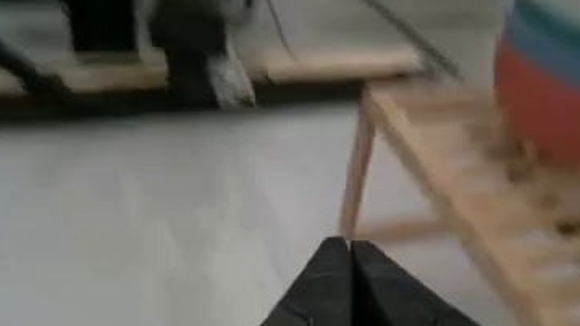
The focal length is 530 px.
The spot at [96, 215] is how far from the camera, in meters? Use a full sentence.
In camera coordinates, the spot at [96, 215] has a depth of 0.557 m.
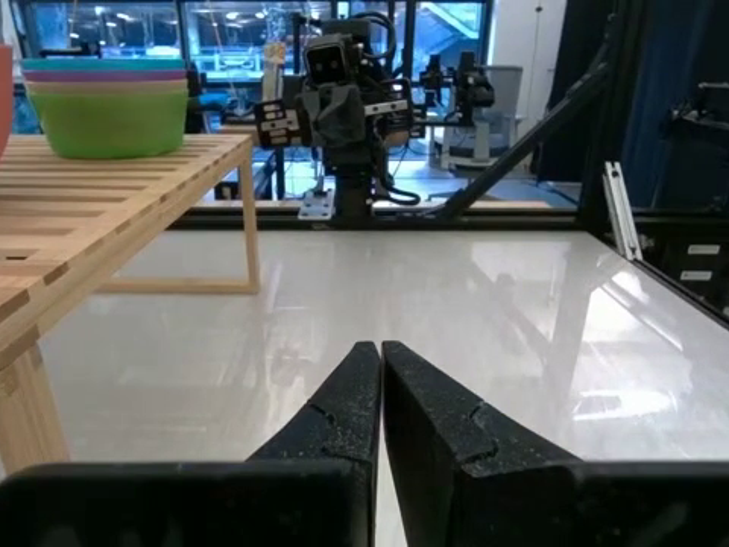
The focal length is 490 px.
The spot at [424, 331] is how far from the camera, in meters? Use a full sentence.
In camera coordinates, the spot at [424, 331] has a depth of 0.490 m.
